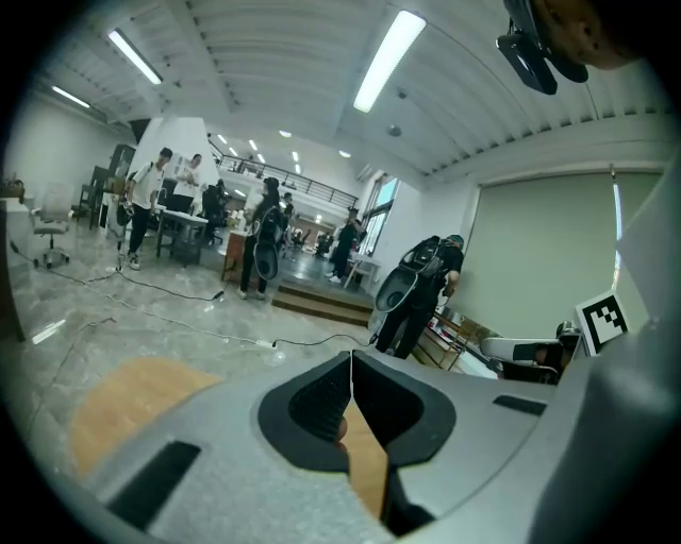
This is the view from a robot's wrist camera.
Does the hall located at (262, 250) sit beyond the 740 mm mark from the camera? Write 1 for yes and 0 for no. 1
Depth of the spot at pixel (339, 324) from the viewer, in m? Approximately 2.170 m
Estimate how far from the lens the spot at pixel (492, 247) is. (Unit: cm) Approximately 156.5 cm
